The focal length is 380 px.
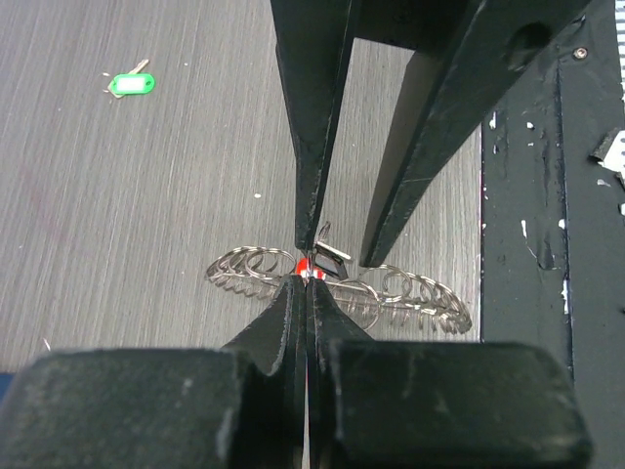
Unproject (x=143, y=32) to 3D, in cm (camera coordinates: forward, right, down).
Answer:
(41.6, -18.7, -22.3)

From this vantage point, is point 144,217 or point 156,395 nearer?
point 156,395

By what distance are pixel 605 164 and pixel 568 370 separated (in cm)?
15.8

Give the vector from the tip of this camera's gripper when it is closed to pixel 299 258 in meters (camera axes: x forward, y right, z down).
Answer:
(0.173, -0.008, 0.000)

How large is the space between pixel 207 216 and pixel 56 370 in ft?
1.066

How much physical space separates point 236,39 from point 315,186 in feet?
1.122

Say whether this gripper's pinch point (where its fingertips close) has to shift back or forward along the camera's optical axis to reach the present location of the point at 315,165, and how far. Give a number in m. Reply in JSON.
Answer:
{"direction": "back", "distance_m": 0.041}

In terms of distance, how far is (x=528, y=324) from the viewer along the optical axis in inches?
10.92

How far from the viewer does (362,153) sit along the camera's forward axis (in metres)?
0.334

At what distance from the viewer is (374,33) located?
0.405 feet

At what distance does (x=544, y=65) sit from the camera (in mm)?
320

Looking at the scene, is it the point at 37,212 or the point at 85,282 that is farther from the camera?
the point at 37,212

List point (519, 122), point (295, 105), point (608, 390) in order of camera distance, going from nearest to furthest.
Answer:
point (295, 105) → point (608, 390) → point (519, 122)

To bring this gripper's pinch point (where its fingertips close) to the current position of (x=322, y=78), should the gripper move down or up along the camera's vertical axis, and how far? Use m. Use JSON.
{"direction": "up", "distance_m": 0.056}

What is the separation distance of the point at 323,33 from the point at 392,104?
0.903ft

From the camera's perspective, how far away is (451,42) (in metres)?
0.081

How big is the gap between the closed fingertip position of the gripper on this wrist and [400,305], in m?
0.169

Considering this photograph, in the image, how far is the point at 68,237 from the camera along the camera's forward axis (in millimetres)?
372

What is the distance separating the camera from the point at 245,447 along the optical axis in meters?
0.038

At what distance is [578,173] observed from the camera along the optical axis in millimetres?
293

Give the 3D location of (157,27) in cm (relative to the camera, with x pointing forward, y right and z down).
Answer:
(41.3, -17.0, -22.7)

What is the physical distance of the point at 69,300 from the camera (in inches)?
13.98

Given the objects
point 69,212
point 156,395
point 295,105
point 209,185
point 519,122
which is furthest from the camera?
point 69,212

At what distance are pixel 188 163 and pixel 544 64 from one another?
326mm

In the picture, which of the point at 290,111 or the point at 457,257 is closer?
the point at 290,111

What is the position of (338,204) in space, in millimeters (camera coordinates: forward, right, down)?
(327, 21, -27)

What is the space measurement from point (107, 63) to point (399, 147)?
1.395 ft
